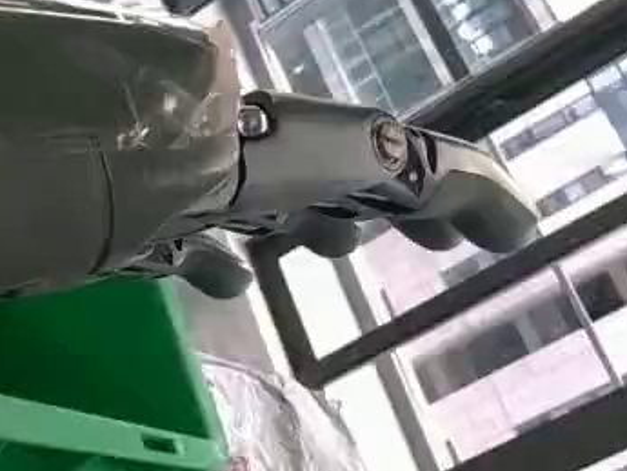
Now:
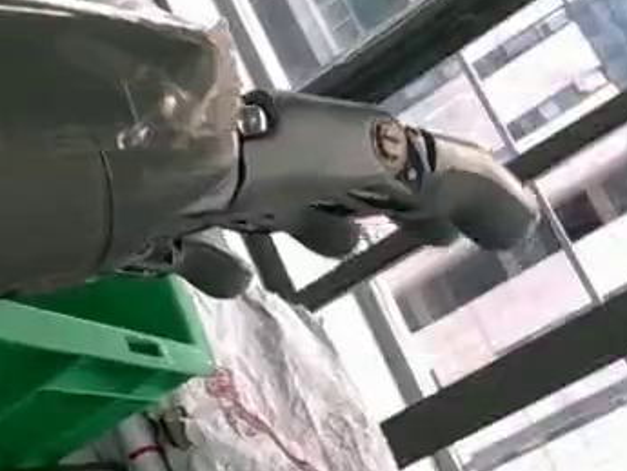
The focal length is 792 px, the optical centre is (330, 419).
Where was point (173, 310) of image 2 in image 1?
[190, 403]
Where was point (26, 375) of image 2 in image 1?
[39, 470]
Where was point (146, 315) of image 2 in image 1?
[162, 408]
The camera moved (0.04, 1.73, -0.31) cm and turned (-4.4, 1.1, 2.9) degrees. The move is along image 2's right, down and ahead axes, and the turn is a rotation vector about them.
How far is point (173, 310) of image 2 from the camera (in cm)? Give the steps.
Same point in image 1: (190, 403)
Lens distortion: small
Corrected for the turn = (190, 403) rotated by (4.4, -1.1, -2.9) degrees = (171, 349)
Shift in y = 349 − 310 = 39 px
Pixels from centre = 349 − 419 = -70 px
Depth = (focal length × move down − pixels from centre × move ahead) ÷ shift = (792 × 1.73 − (-70) × (-0.31)) ÷ 39 = (1370.16 − 21.7) ÷ 39 = 1348.46 ÷ 39 = 34.6 cm
